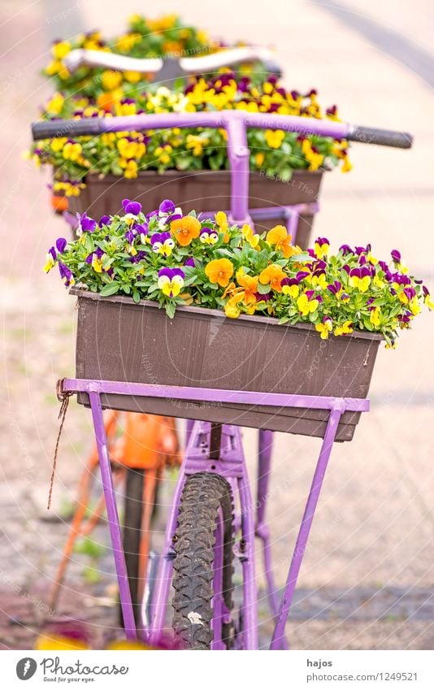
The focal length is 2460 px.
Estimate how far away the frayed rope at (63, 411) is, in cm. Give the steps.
Endpoints: (61, 378), (50, 507)
Actual span ~ 24.0 cm
Span in pixels = sqrt((61 - 50)**2 + (507 - 378)**2) = 129 px
Distance = focal length * actual span / span in pixels = 2460 * 24.0 / 129 = 457.7 cm
